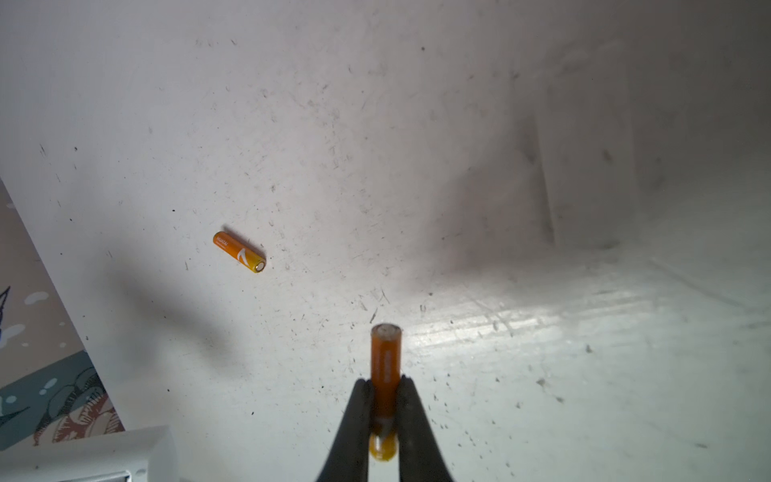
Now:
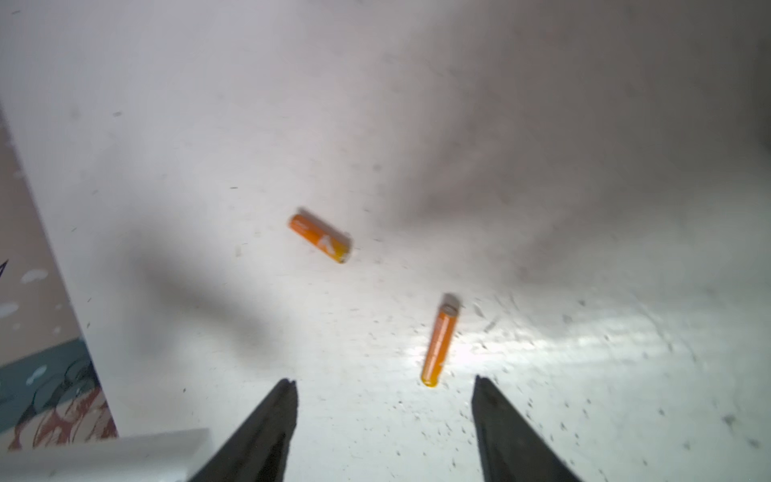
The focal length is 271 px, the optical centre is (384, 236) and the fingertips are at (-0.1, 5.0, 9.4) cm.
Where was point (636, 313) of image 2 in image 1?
[468, 300]
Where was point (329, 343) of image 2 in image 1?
[265, 341]
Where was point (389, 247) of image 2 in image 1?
[292, 255]
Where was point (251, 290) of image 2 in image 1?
[201, 299]
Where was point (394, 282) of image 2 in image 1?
[300, 285]
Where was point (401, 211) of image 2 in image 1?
[296, 224]
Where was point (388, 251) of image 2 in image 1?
[292, 259]
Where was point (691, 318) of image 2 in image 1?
[504, 302]
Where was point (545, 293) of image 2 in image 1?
[404, 287]
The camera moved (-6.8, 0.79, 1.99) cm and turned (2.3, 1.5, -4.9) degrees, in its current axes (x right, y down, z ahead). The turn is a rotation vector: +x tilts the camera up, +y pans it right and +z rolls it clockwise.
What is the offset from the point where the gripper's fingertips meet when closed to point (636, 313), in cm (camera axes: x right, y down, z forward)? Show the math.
In image 1: (468, 300)
Lens distortion: small
With the camera's turn undone = (468, 300) rotated by (-2.3, -1.5, 4.9) degrees = (455, 318)
Parallax in x = 455 - 636 = -181 px
Pixels from centre = 455 - 384 = 71 px
Depth = (focal length * move right - pixels from centre * move ahead) / parallax = (271 * (-6.8) - 71 * 1.99) / (-181) = (-1842.8 - 141.29) / (-181) = -1984.09 / (-181) = 11.0 cm
Right of the camera ~ 10.3 cm
Down from the camera ~ 2.9 cm
Offset = (right, down, depth) - fingertips = (10.3, 2.9, 11.0) - (-0.1, 5.0, 9.4) = (10.4, -2.1, 1.6) cm
Between the fingers? no
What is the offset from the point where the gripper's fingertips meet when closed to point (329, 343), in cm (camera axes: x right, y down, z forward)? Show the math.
In image 1: (265, 341)
Lens distortion: small
With the camera's turn undone = (265, 341) rotated by (-2.3, -1.5, 4.9) degrees = (245, 344)
Parallax in x = 245 - 329 = -84 px
Pixels from centre = 245 - 384 = -139 px
Depth = (focal length * move right - pixels from centre * move ahead) / parallax = (271 * (-6.8) - (-139) * 1.99) / (-84) = (-1842.8 - (-276.61)) / (-84) = -1566.19 / (-84) = 18.6 cm
Right of the camera ~ -3.7 cm
Down from the camera ~ 6.9 cm
Offset = (right, down, depth) - fingertips = (-3.7, 6.9, 18.6) - (-0.1, 5.0, 9.4) = (-3.6, 1.9, 9.2) cm
Between the fingers? no
